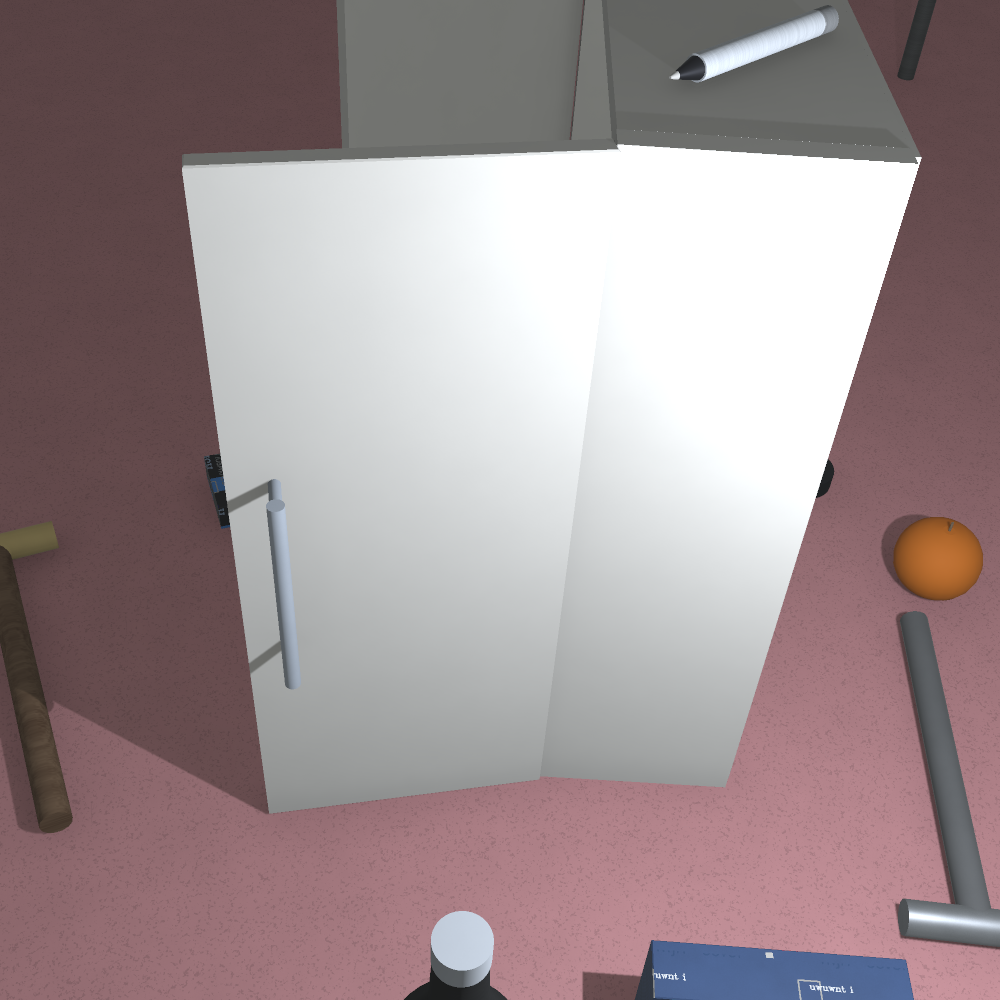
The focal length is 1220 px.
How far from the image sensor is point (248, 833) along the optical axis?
951 millimetres

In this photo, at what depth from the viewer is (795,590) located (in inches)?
46.33

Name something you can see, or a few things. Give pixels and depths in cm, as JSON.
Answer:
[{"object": "hammer", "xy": [951, 810], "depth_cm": 97.3}]

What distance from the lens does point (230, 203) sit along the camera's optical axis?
603 millimetres

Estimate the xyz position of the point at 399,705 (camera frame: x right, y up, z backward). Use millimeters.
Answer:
(-74, -152, -899)

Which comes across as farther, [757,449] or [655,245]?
[757,449]

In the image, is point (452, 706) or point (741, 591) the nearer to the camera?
point (741, 591)

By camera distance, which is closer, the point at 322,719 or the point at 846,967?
the point at 846,967

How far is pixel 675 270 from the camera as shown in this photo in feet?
2.21

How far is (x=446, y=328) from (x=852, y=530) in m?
0.70

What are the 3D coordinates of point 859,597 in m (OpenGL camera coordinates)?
(0.347, -0.094, -1.174)

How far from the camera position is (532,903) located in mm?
920

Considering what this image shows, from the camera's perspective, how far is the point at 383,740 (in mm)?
924

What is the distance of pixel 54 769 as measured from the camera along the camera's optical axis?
0.96m

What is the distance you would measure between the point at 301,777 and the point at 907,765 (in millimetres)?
508

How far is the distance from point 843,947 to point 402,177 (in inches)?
25.74

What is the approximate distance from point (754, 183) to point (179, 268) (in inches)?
41.47

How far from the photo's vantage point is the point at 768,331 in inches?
27.56
